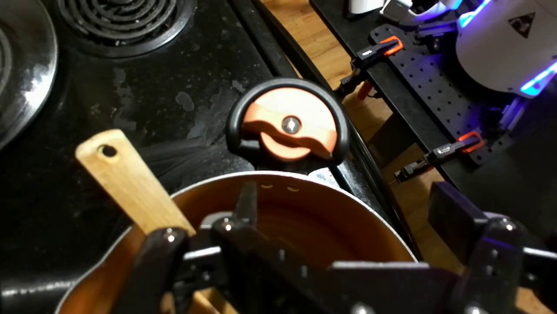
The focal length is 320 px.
- What's the spatial distance between the spot at pixel 143,282 and the handle at 289,124? Report lengths in meters. Round it. Leave out the unit.
= 0.14
- Tell me the distance from the viewpoint to the spot at pixel 309,253. Report lengths in meters. Round it. Leave out the unit.
= 0.30
- From the camera, how far is the spot at pixel 35,158? Report lengths in meters. Round it. Leave out the unit.
= 0.34
- Please report the distance between the lens and the spot at pixel 143,282. Report lengths in meters. Round it. Leave out the unit.
= 0.09
